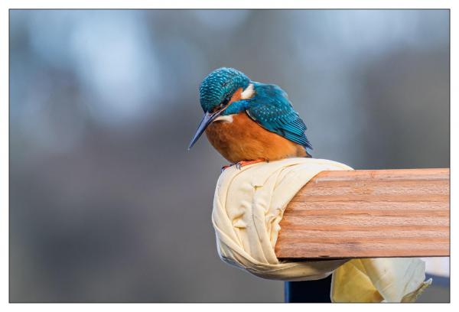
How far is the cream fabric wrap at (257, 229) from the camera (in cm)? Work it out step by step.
Endpoints: (222, 259), (423, 261)
Actual span ≈ 15.3 cm
Span in the image = √((423 − 222)² + (261 − 259)²) = 201 px
Focal length ≈ 6420 px
Distance from the camera = focal length × actual span ÷ span in the image = 6420 × 15.3 ÷ 201 = 488.7 cm
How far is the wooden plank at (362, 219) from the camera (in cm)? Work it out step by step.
Endpoints: (282, 215), (449, 212)
Actual span ≈ 12.6 cm
Span in the image = √((449 − 282)² + (215 − 212)²) = 167 px
Distance from the camera = focal length × actual span ÷ span in the image = 6420 × 12.6 ÷ 167 = 484.4 cm
